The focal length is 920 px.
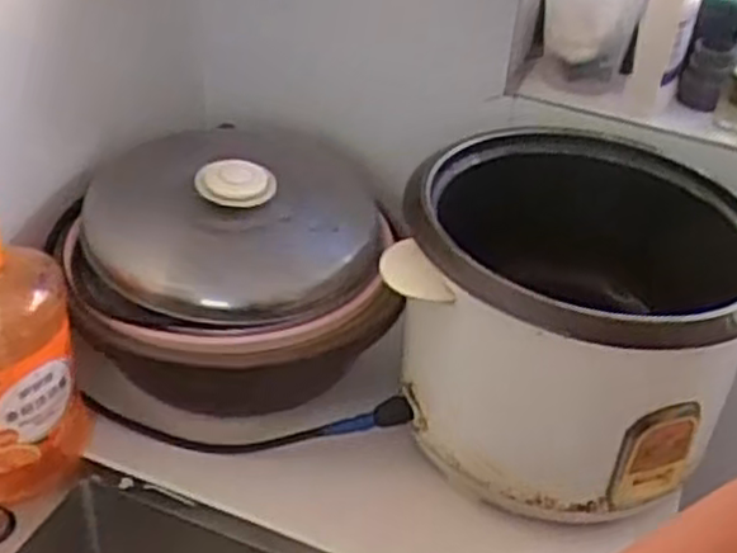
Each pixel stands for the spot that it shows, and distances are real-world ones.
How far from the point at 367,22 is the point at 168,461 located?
0.435 metres

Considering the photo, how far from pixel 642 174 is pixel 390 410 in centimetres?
31.4

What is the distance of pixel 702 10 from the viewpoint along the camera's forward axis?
84.7 cm

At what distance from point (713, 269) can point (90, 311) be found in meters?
0.546

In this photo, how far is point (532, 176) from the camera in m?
0.827

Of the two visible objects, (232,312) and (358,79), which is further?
(358,79)

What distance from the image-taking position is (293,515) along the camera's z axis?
766 mm

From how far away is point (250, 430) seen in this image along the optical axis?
2.857 feet

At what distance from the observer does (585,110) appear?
87.2 cm

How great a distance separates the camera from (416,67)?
89.1cm

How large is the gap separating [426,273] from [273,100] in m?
0.331

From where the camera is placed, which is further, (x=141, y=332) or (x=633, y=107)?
(x=633, y=107)

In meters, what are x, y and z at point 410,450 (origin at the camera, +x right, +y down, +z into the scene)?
(0.037, 0.153, 0.805)

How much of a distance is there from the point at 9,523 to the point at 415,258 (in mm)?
397

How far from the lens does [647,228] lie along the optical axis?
32.16 inches

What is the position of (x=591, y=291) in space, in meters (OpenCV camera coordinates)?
(0.202, 0.013, 0.821)

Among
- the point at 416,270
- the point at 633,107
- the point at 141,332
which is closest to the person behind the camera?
the point at 416,270

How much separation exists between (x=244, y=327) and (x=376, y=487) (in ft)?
0.590

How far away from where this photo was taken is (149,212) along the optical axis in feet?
2.691

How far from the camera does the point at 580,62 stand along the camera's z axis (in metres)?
0.898

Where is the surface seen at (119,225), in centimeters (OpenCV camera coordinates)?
(-21.6, -4.5, 80.7)

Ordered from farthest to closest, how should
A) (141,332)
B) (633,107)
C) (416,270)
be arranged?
(633,107)
(141,332)
(416,270)

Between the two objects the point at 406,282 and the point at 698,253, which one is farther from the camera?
the point at 698,253
